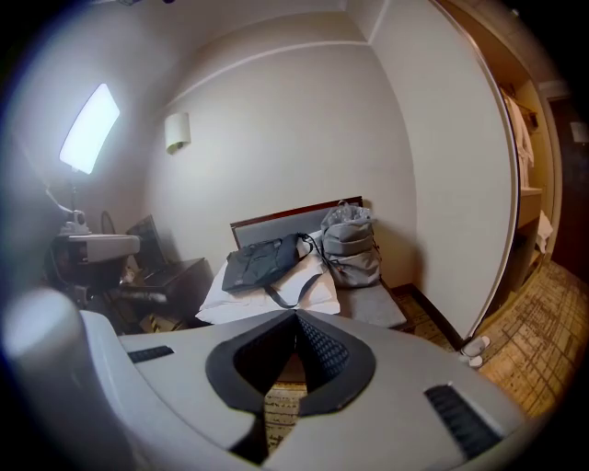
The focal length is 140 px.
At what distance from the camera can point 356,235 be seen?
1.849 feet

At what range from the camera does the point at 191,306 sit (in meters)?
0.90

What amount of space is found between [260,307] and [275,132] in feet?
3.35

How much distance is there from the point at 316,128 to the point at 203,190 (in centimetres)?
89.7

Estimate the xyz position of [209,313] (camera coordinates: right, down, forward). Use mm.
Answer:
(-479, 416, 663)

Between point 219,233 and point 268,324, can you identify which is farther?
point 219,233

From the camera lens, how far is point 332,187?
82.3cm

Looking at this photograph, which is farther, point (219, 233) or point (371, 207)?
point (219, 233)

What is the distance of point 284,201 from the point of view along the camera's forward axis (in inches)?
34.48

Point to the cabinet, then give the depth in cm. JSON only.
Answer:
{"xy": [172, 275], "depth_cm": 82.2}

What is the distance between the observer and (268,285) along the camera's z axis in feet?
2.37

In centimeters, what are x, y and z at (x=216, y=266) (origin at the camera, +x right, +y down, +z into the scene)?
(-66.5, 22.8, 109.9)

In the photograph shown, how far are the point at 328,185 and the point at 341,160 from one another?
0.595 ft

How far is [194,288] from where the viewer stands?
95.3 centimetres

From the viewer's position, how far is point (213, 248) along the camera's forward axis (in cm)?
104.7

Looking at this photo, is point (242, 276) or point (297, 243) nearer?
point (242, 276)

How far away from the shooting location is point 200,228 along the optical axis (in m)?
1.01

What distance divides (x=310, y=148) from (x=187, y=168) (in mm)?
953
